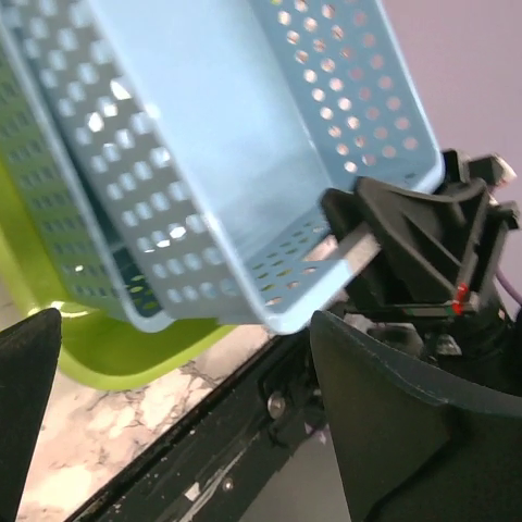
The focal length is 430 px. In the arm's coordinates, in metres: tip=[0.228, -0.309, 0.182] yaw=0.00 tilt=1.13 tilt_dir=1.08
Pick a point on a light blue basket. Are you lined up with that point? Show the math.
Light blue basket: at (208, 116)
Going straight down, the gripper lands at: (1, 305)
Offset right in the picture ≈ 0.099 m
Offset up in the picture ≈ 0.125 m
Picture right, in the arm's axes = (cos(yaw), sin(yaw)) = (cos(0.00), sin(0.00)) = (1.000, 0.000)
Picture up, in the arm's axes = (-sin(yaw), cos(yaw)) = (0.000, 1.000)
Move = offset right × picture right + offset up × picture up = 0.099 × (1.000, 0.000) + 0.125 × (0.000, 1.000) = (0.099, 0.125) m
New position = tip + move = (0.228, -0.309) + (0.099, 0.125) = (0.327, -0.184) m
Distance to move = √(0.099² + 0.125²) = 0.159 m
Lined up (within 0.02 m)? 0.159 ≥ 0.02, so no
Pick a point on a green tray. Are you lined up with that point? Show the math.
Green tray: at (104, 353)
Going straight down, the gripper lands at: (1, 305)
Offset right in the picture ≈ 0.048 m
Offset up in the picture ≈ -0.031 m
Picture right, in the arm's axes = (cos(yaw), sin(yaw)) = (cos(0.00), sin(0.00)) = (1.000, 0.000)
Picture up, in the arm's axes = (-sin(yaw), cos(yaw)) = (0.000, 1.000)
Move = offset right × picture right + offset up × picture up = 0.048 × (1.000, 0.000) + (-0.031) × (0.000, 1.000) = (0.048, -0.031) m
New position = tip + move = (0.228, -0.309) + (0.048, -0.031) = (0.276, -0.340) m
Distance to move = √(0.048² + (-0.031)²) = 0.057 m
Lined up (within 0.02 m)? 0.057 ≥ 0.02, so no
